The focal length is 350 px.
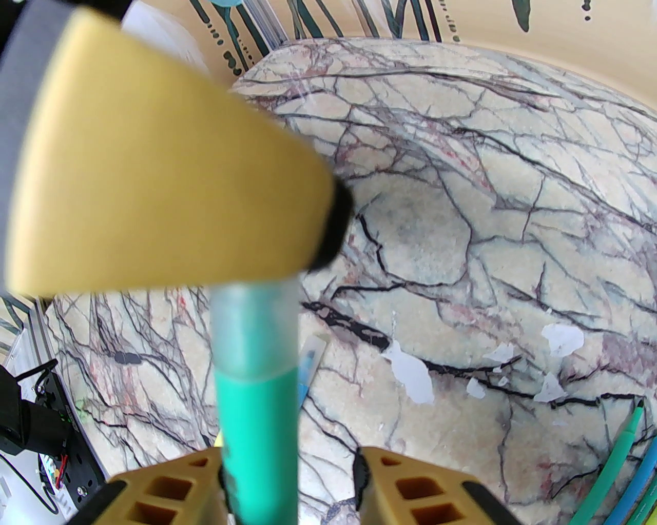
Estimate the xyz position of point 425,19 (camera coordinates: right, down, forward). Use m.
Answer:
(0.207, -0.392, 0.406)

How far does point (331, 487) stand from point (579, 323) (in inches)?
8.10

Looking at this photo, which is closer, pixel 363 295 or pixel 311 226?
pixel 311 226

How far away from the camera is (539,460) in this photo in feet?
0.47

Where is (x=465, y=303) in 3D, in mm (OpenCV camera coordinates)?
(119, 27, 221)

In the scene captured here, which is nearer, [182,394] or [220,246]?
[220,246]

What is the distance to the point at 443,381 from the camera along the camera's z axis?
0.661 feet

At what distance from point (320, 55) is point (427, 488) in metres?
0.59

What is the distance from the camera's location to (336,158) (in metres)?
0.34

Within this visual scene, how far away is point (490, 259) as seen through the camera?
0.23 m

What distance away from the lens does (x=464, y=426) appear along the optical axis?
180mm

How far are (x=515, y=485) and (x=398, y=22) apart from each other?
62.4cm

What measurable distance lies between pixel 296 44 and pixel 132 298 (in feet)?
1.77

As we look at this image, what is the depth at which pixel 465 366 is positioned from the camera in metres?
0.20

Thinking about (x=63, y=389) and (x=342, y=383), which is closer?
(x=342, y=383)

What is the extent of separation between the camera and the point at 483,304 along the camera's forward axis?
0.703 feet

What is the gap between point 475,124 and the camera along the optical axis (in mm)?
296

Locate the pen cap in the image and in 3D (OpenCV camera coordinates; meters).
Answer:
(255,328), at (-0.006, 0.009, 0.049)
